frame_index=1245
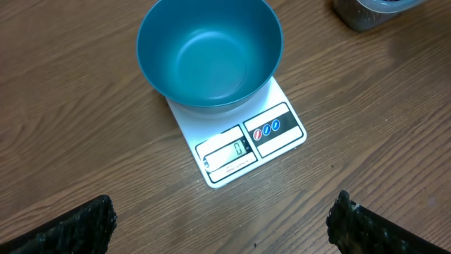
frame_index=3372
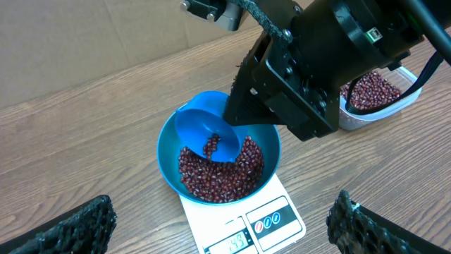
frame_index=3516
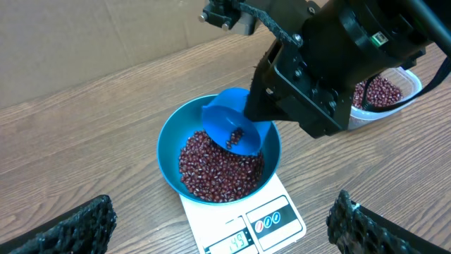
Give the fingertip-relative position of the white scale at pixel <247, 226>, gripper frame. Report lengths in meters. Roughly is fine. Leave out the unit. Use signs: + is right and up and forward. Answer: +0.03, -0.20, +0.16
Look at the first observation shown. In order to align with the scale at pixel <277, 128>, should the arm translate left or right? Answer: right
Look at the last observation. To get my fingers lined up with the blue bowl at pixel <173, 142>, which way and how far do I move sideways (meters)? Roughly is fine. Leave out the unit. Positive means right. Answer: -0.08
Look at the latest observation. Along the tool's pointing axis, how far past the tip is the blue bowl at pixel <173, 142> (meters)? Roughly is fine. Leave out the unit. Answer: 0.23
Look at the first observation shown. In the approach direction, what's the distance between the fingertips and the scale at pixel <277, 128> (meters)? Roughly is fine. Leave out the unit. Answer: 0.21
